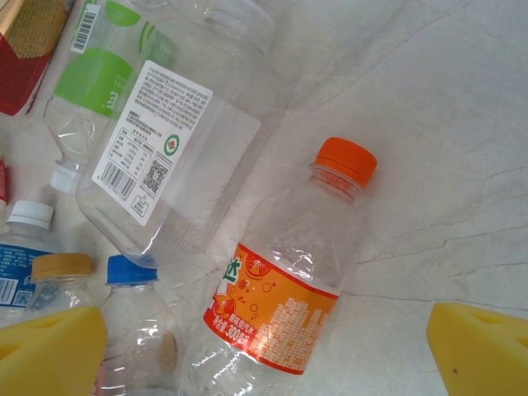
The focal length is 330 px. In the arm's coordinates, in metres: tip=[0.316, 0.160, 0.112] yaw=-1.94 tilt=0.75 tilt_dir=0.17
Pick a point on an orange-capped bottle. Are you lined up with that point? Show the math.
Orange-capped bottle: at (285, 306)
Going straight down, the gripper lands at: (322, 295)
Gap right in the picture ≈ -0.015 m
Gap up in the picture ≈ -0.004 m
Picture right, in the arm's axes = (cos(yaw), sin(yaw)) = (cos(-1.94), sin(-1.94)) = (-0.361, -0.933)
Picture up, in the arm's axes = (-sin(yaw), cos(yaw)) = (0.933, -0.361)
Move = gap right × picture right + gap up × picture up = -0.015 × (-0.361, -0.933) + (-0.004) × (0.933, -0.361) = (0.002, 0.015) m
Goal = tip + move = (0.316, 0.160) + (0.002, 0.015) = (0.318, 0.175) m
Length of the move = √(0.002² + 0.015²) = 0.015 m
Lined up (within 0.02 m)? 0.015 < 0.02, so yes
